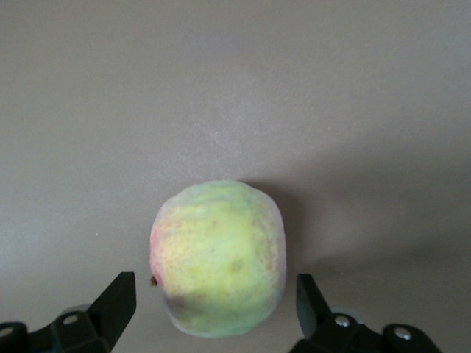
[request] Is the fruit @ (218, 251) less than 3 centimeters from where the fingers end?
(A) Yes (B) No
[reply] (B)
